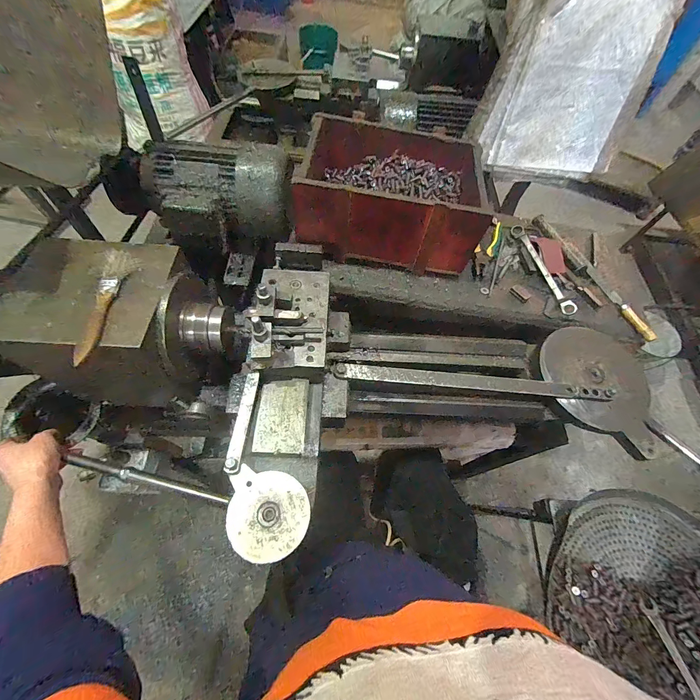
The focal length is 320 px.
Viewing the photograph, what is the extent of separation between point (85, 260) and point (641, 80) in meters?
1.015

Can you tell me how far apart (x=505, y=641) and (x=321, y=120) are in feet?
2.704

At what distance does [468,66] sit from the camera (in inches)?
38.63

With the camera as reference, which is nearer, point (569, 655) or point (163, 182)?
point (569, 655)

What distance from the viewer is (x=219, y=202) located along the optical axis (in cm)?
60.5

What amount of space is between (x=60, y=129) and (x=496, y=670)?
2.909ft

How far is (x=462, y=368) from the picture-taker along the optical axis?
577 mm

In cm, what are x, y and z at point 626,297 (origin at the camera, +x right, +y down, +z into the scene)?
(170.6, -32.8, 196.6)

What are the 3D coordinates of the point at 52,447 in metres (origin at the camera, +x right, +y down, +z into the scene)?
(-0.395, 0.130, 0.423)

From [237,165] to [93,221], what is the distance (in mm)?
301

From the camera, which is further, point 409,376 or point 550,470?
point 550,470

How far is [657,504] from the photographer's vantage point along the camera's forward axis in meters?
0.616

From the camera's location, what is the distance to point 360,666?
21.8cm

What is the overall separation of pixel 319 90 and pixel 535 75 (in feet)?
2.271

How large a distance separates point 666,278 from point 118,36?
305.5 centimetres

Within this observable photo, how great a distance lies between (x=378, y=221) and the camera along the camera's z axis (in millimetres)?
615

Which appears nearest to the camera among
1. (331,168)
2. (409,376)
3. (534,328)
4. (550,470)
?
(409,376)

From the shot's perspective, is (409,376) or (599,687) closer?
(599,687)

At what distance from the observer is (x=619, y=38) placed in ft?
1.900

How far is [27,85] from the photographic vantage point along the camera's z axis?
513 mm

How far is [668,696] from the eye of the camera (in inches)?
18.66

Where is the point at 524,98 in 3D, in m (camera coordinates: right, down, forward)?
(0.352, -0.507, 0.640)

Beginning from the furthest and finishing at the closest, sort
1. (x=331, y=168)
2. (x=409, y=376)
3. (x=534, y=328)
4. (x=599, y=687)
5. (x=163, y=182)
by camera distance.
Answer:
(x=331, y=168) → (x=534, y=328) → (x=163, y=182) → (x=409, y=376) → (x=599, y=687)
